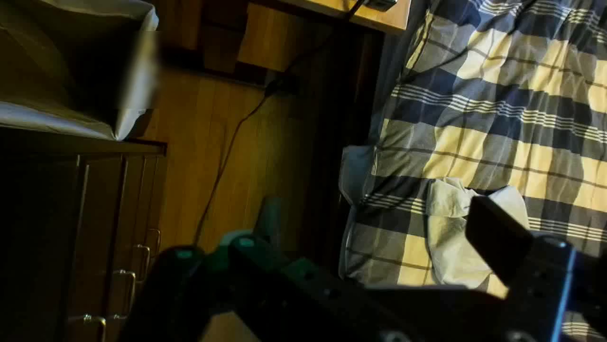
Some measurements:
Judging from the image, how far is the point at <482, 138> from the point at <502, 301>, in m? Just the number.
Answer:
0.8
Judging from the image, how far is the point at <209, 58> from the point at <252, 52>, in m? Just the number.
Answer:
0.2
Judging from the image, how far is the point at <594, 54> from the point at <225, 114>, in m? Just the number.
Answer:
1.2
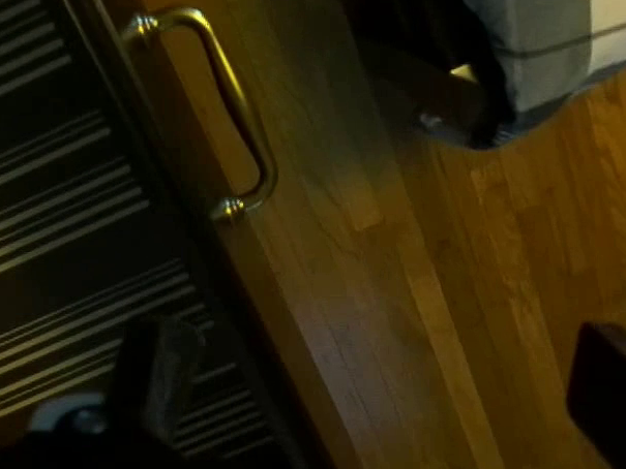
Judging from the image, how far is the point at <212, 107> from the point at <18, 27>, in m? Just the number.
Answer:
1.1
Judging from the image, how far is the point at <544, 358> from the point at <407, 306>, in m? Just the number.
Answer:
0.4
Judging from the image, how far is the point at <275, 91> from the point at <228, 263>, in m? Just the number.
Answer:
1.2
